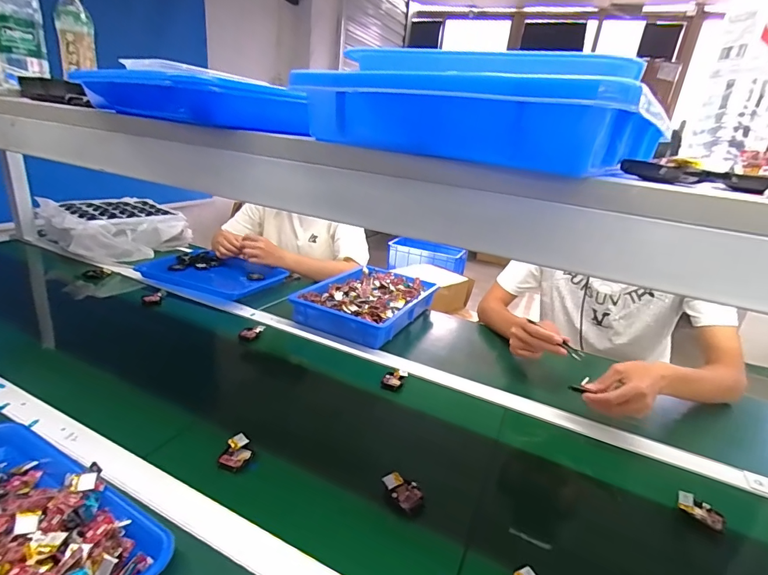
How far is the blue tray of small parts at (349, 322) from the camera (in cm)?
104.4
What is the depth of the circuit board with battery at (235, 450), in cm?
55.7
